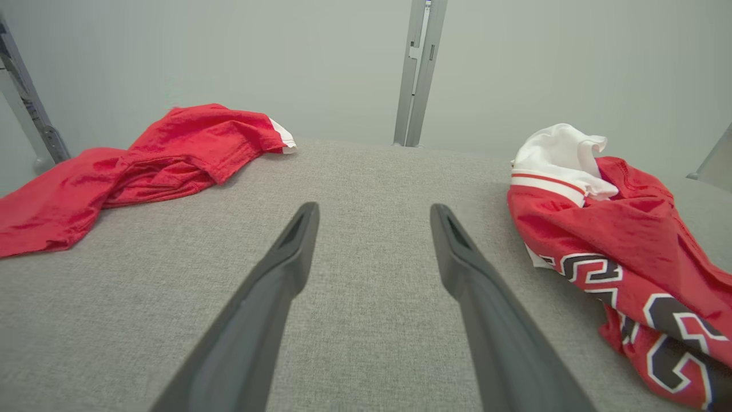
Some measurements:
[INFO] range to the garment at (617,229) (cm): 18.8
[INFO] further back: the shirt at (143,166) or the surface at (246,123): surface at (246,123)
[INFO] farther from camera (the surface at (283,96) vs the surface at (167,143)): surface at (283,96)
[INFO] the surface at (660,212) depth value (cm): 17.9
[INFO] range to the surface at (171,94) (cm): 72.5
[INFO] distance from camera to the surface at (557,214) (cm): 21.3
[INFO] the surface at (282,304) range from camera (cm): 7.3
